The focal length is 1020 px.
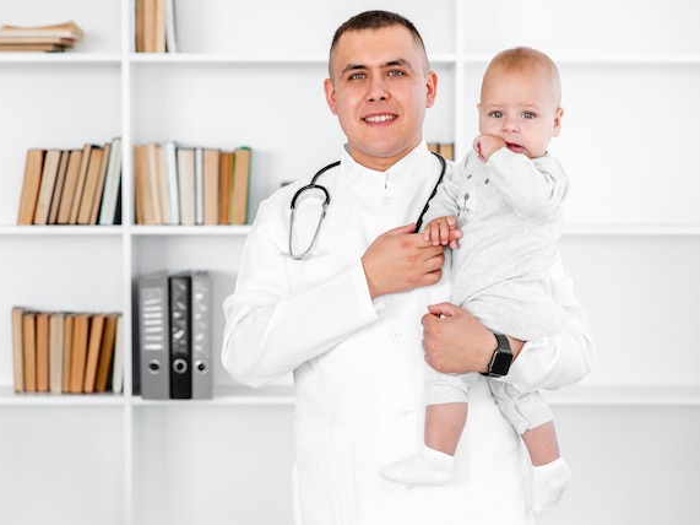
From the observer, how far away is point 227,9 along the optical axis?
3.34 meters

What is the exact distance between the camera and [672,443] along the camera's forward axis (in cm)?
342

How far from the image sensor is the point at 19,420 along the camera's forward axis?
3.43 meters

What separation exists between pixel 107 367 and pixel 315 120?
104cm

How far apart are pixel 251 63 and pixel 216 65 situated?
19 centimetres

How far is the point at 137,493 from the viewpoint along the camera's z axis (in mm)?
3378

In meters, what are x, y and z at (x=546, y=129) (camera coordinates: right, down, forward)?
(0.34, -0.23, 1.79)

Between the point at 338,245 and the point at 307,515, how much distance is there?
0.49 metres

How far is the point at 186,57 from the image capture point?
10.2ft

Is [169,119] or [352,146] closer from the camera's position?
[352,146]

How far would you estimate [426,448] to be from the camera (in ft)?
5.59

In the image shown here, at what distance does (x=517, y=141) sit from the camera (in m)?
1.76

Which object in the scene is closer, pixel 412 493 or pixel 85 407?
pixel 412 493

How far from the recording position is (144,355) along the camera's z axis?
312cm

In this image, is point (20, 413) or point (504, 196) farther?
point (20, 413)

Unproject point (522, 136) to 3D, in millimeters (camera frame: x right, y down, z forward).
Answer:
(297, -216, 1763)

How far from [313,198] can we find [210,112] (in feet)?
5.05

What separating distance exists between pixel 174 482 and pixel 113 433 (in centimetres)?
26

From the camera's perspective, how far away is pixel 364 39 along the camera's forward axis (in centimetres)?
179

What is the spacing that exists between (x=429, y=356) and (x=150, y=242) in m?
1.85

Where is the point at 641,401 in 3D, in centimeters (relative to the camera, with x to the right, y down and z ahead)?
(90, 43, 316)
